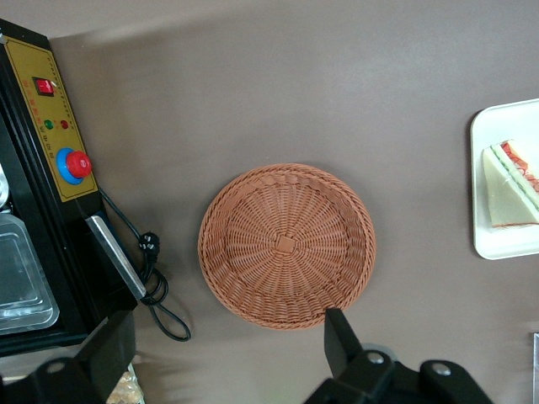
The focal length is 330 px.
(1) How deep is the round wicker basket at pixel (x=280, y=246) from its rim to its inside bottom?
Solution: Around 4.3 centimetres.
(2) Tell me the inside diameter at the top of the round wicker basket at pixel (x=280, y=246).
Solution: Around 27.3 centimetres.
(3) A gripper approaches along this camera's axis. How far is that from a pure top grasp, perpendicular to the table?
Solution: Around 13°.
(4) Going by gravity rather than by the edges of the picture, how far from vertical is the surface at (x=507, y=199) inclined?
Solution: Around 5°.
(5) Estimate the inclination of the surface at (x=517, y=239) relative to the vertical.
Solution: Around 88°.
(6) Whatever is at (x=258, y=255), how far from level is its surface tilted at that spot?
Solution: Around 1°.
